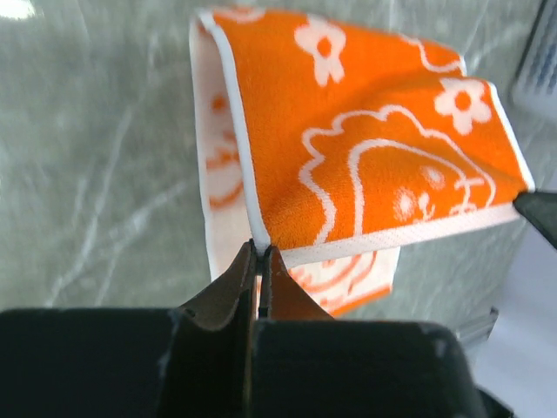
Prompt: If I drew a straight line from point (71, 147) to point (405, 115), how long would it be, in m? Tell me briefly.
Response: Going straight from point (71, 147) to point (405, 115) covers 0.204 m.

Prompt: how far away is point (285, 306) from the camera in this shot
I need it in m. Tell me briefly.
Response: In camera coordinates, point (285, 306) has a depth of 0.082 m.

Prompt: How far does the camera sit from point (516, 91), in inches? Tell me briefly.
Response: The camera is separated from point (516, 91) by 16.5 in.

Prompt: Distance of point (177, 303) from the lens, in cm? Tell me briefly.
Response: From the lens, point (177, 303) is about 28.2 cm away.

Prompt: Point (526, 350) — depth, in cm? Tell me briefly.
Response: Along the camera's viewing axis, point (526, 350) is 69.7 cm out.

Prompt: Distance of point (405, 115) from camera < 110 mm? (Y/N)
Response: N.

